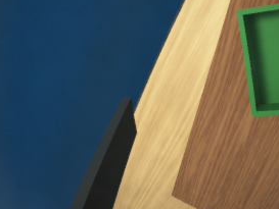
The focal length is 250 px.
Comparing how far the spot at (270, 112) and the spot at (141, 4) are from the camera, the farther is the spot at (141, 4).
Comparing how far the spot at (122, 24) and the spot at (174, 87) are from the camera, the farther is the spot at (122, 24).
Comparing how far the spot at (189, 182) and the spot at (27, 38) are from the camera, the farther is the spot at (27, 38).
